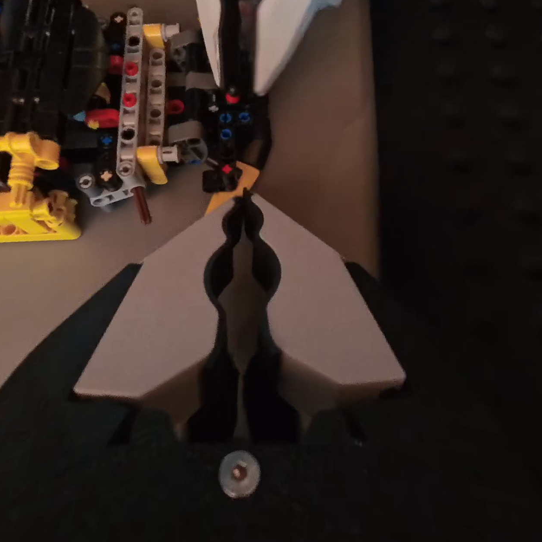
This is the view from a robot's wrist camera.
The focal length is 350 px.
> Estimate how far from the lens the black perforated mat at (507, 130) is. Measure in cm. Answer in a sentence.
It's 14.9 centimetres away.
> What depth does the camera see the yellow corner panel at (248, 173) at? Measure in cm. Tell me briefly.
15.6 centimetres or so.
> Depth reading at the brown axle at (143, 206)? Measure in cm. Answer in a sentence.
It's roughly 13.9 centimetres from the lens.
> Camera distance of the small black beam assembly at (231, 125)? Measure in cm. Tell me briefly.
Somewhere near 14.2 centimetres.
